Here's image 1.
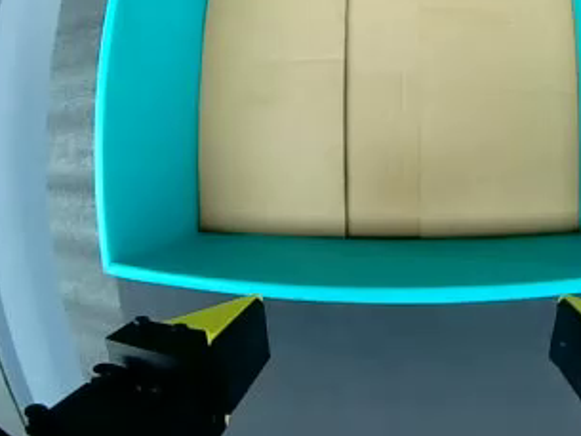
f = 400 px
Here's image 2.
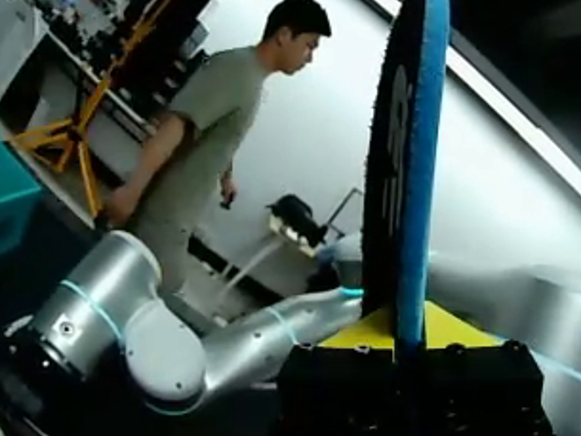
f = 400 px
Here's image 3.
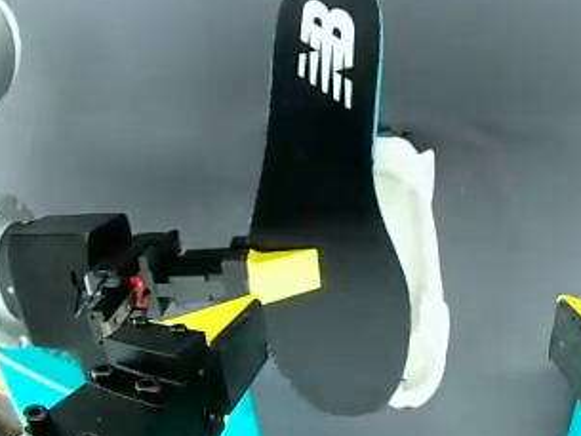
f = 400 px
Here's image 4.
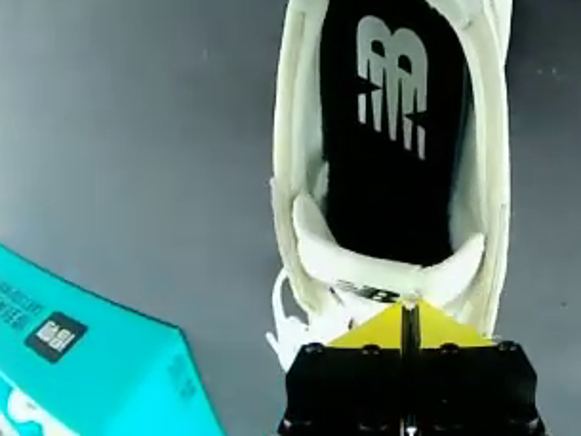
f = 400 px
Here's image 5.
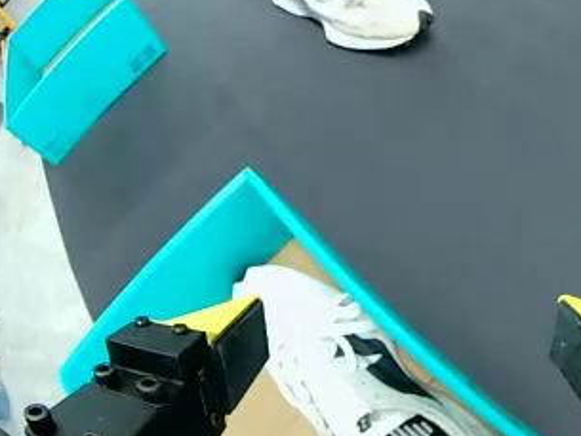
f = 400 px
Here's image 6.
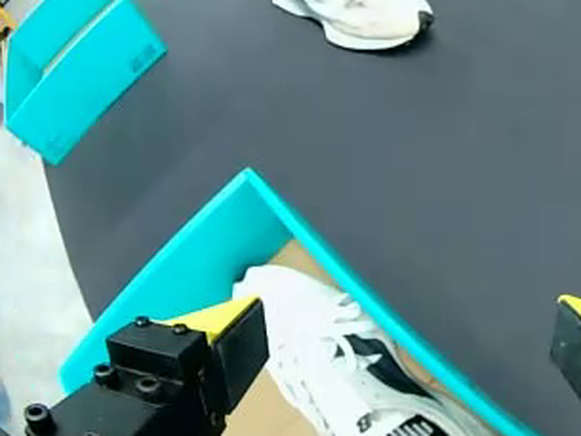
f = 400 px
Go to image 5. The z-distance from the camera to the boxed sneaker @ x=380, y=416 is 10.0 inches.
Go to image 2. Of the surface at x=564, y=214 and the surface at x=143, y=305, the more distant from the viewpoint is the surface at x=564, y=214.
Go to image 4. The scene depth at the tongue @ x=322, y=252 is 4.8 inches.
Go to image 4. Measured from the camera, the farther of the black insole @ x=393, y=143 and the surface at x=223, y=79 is the surface at x=223, y=79.
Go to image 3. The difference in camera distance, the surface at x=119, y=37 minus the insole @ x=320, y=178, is 8.7 inches.
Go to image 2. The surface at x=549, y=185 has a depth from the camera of 125.6 inches.
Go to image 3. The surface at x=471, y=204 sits 14.8 inches from the camera.
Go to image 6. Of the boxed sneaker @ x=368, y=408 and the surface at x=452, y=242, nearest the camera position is the boxed sneaker @ x=368, y=408.
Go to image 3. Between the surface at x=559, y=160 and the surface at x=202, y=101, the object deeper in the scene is the surface at x=202, y=101.
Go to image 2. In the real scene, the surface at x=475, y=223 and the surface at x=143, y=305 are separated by 128.6 inches, point to point.
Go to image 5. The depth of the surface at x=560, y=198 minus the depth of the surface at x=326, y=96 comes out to -5.7 inches.
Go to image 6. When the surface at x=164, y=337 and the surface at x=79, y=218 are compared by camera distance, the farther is the surface at x=79, y=218.
